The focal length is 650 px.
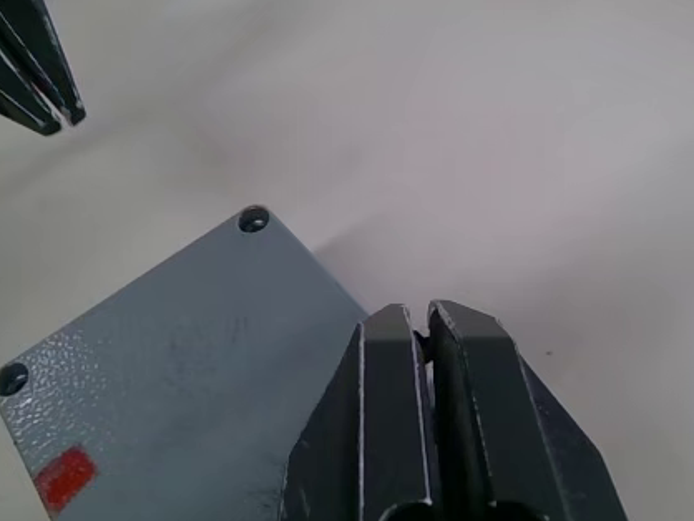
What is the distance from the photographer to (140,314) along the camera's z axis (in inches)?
5.43

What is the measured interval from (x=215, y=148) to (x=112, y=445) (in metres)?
0.139

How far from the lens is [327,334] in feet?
0.418

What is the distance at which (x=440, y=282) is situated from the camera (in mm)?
191

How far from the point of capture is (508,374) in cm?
7.3

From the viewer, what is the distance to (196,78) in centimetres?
26.3

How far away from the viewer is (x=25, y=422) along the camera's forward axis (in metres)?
0.130

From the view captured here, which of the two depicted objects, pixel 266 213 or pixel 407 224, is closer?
pixel 266 213

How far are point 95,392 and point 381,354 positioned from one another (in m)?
0.075

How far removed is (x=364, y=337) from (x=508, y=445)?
27 mm

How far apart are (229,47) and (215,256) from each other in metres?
0.154

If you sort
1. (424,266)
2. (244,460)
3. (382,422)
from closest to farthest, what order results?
(382,422) < (244,460) < (424,266)

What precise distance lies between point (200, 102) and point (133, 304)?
0.446 ft

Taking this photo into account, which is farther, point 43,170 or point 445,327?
point 43,170

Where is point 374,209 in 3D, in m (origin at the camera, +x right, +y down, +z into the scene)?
(0.009, -0.016, 0.211)

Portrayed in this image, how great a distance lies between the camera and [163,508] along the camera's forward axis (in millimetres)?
114

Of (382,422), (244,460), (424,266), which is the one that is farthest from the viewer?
(424,266)

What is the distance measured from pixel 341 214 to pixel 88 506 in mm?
121

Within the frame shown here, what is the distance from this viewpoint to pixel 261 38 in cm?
26.8

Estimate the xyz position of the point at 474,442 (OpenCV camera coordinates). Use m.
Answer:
(0.013, 0.019, 0.065)

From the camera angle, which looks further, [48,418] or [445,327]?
[48,418]

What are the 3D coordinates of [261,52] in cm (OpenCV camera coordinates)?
(-3.4, -8.2, 26.4)

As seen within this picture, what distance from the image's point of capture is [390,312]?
0.105 metres
